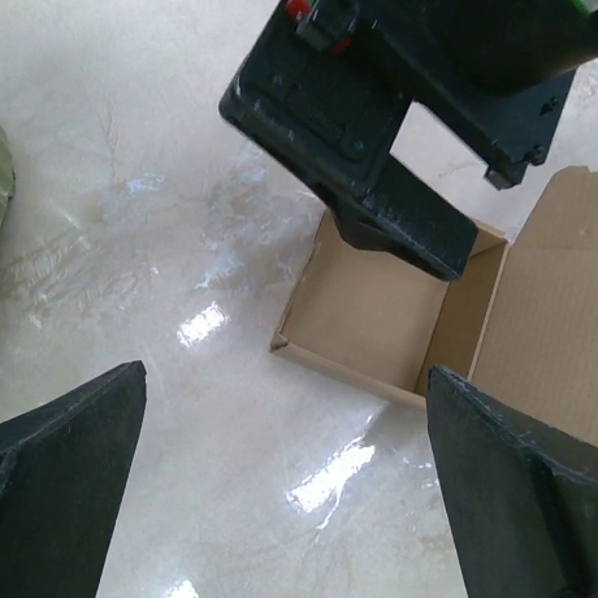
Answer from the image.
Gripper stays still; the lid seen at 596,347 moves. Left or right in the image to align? left
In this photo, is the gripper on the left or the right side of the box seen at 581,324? left
